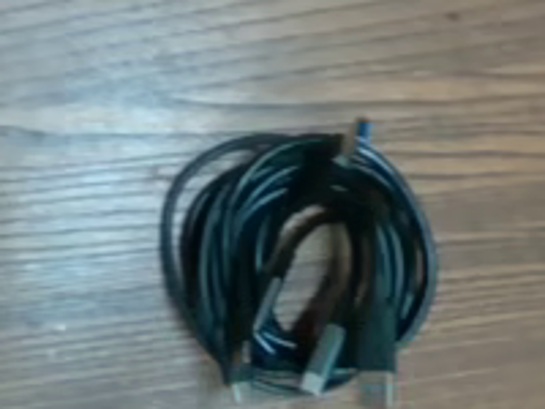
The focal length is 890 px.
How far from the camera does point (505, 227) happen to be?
397 mm

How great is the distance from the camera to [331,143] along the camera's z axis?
338 mm

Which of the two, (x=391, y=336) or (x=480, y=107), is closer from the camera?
(x=391, y=336)

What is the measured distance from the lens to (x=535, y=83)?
405 millimetres

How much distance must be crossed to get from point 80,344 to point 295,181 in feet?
0.339

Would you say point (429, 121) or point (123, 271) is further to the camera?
point (429, 121)

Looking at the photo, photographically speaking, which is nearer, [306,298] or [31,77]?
[31,77]

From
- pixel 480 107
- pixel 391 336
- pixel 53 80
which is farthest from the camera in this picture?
pixel 480 107

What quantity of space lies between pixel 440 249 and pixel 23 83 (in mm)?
186

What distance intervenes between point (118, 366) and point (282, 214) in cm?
8.7

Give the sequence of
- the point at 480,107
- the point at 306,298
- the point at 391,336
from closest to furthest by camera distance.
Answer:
the point at 391,336 → the point at 306,298 → the point at 480,107

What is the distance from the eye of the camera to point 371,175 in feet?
1.100

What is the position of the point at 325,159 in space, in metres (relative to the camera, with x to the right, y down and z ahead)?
(0.020, -0.016, 0.336)

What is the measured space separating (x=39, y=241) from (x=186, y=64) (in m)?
0.091

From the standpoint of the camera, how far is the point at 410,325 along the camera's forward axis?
344mm

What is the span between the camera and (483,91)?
15.60 inches

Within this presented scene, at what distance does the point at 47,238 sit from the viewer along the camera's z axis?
1.096 ft

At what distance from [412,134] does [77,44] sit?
0.144 m

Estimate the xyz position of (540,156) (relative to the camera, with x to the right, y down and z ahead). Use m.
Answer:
(0.120, -0.021, 0.404)

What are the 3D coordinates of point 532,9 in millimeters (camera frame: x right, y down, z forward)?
(116, -86, 406)

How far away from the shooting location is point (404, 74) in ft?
1.262

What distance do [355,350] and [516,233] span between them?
11.3cm

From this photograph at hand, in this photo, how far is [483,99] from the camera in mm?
396
